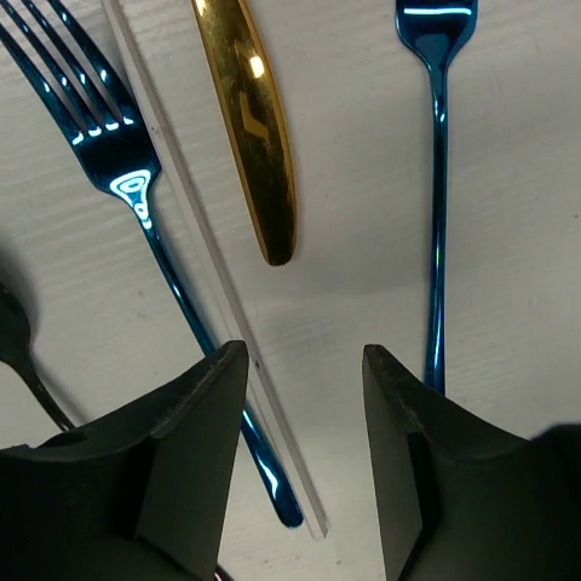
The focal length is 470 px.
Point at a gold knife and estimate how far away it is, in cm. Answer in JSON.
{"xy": [252, 114], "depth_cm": 13.8}
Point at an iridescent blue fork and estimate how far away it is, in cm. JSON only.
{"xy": [110, 142], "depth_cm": 13.9}
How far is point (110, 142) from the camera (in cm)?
13.9
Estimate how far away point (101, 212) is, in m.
0.149
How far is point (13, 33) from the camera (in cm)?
12.6
